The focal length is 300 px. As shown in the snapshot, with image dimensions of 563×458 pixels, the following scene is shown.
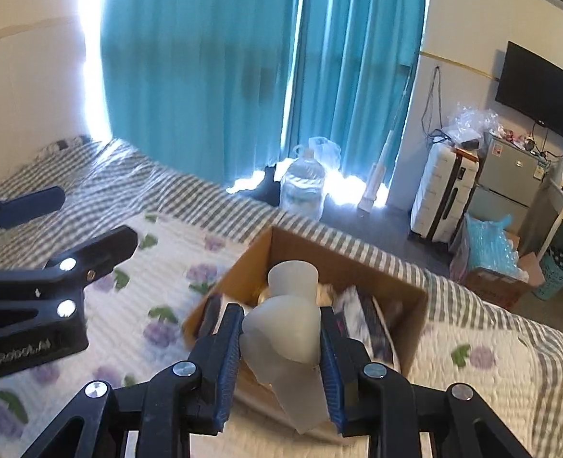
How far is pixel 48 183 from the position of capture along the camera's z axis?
0.662 meters

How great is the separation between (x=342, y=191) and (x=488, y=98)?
4.147 ft

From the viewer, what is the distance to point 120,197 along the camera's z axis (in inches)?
23.13

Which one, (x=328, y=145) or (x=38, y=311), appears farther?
(x=328, y=145)

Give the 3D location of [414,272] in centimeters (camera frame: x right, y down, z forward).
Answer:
(23.9, 7.8, 49.3)

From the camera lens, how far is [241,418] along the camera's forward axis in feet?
0.956

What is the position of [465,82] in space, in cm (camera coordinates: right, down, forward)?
(116.7, -93.9, 145.3)

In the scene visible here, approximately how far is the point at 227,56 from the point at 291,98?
788 mm

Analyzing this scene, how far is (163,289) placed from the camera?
42.1cm

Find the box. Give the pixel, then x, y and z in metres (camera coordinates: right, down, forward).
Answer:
[412,322], at (0.158, 0.112, 0.319)

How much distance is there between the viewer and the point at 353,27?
65.72 inches

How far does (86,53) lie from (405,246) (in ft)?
6.174

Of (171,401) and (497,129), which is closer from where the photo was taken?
(171,401)

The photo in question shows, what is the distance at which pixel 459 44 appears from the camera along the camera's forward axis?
1359mm

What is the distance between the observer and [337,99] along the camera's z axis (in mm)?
1997

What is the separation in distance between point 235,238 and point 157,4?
3.626 feet

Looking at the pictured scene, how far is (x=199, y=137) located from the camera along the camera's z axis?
4.914 feet

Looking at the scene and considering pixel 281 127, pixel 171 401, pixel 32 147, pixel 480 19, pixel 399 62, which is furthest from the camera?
pixel 281 127
